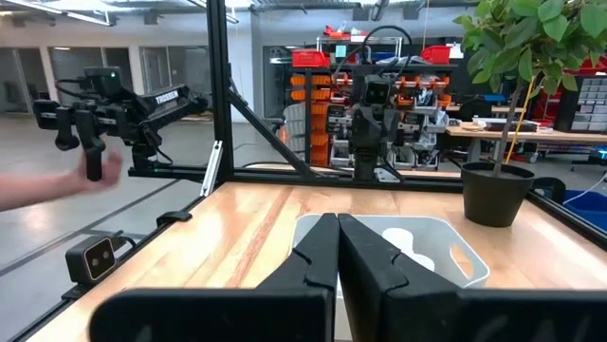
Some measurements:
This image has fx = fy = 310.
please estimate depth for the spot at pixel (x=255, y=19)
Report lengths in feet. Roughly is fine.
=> From where the picture was taken, the spot at pixel (x=255, y=19) is about 16 ft away.
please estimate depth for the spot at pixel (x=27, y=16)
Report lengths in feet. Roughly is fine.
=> From where the picture was taken, the spot at pixel (x=27, y=16) is about 16 ft away.
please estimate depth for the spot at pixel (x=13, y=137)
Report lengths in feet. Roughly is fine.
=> From where the picture was taken, the spot at pixel (x=13, y=137) is about 15 ft away.
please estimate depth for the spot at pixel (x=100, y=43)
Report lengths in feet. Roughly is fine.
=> From where the picture was taken, the spot at pixel (x=100, y=43) is about 16 ft away.
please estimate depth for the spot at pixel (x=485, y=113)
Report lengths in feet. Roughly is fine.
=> From where the picture was taken, the spot at pixel (x=485, y=113) is about 10 ft away.
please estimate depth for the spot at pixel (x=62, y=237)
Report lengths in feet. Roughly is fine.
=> From where the picture was taken, the spot at pixel (x=62, y=237) is about 7 ft away.
